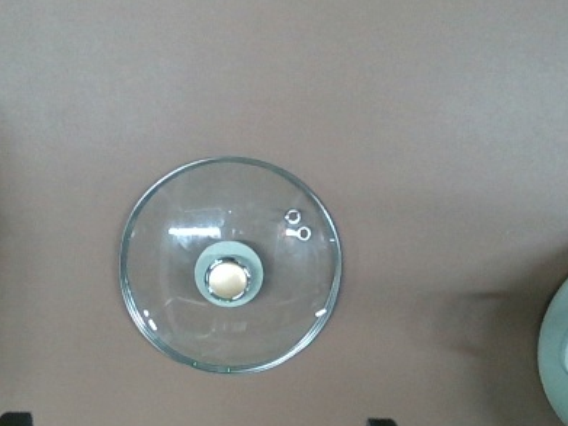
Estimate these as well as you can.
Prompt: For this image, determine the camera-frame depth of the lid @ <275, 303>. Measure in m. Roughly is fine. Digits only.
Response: 0.62

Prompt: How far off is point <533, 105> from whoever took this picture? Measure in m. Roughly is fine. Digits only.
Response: 0.61

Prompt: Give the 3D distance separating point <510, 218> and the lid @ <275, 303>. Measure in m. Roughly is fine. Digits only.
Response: 0.27

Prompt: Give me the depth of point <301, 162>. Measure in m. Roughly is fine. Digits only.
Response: 0.60

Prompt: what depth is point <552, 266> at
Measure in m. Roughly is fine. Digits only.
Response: 0.63

